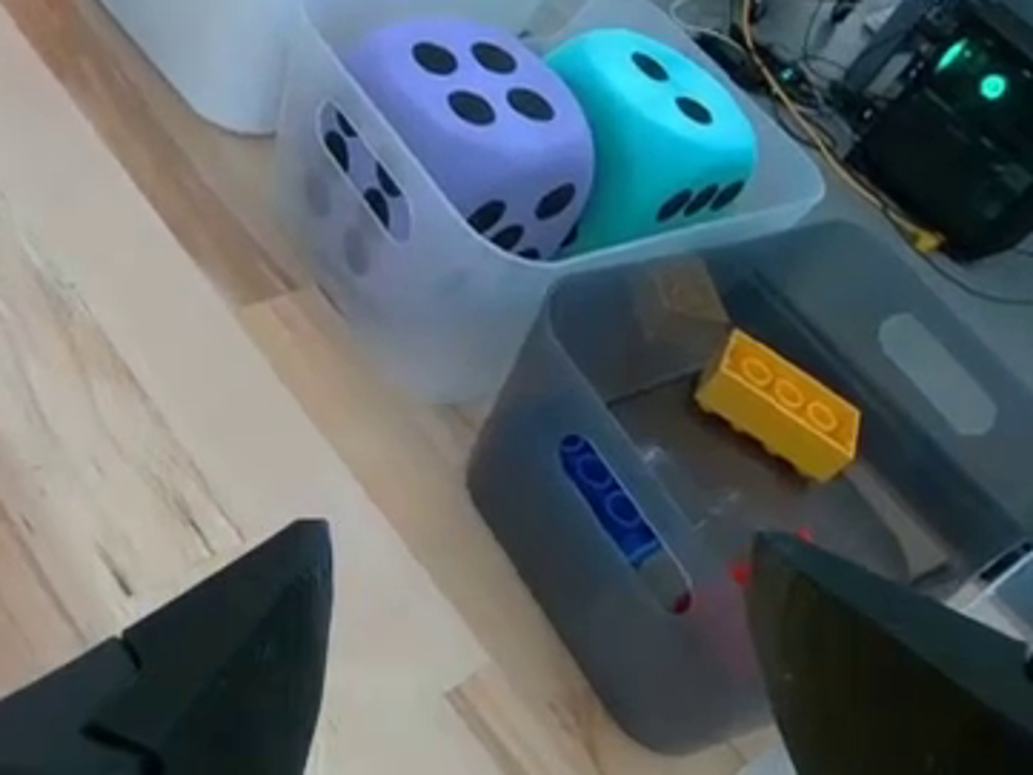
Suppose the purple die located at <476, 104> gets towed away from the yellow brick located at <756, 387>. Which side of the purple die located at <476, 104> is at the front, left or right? Left
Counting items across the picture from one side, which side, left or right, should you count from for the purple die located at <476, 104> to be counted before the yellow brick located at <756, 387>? Left
